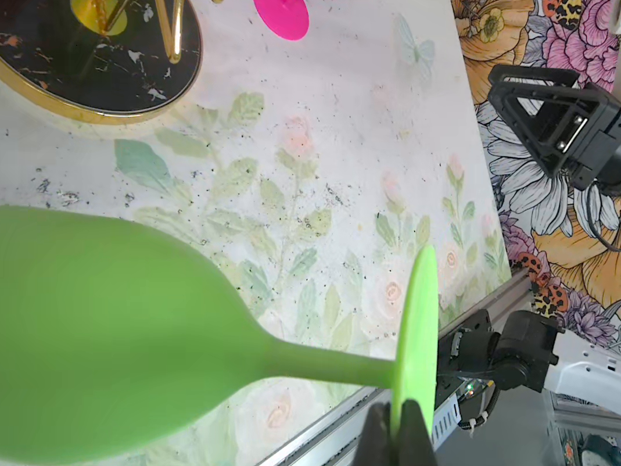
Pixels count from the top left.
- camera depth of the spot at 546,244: 73 cm
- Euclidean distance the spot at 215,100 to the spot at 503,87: 27 cm
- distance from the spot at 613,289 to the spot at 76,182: 81 cm
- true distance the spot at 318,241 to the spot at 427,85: 35 cm
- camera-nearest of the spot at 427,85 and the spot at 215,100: The spot at 215,100
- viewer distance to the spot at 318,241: 46 cm
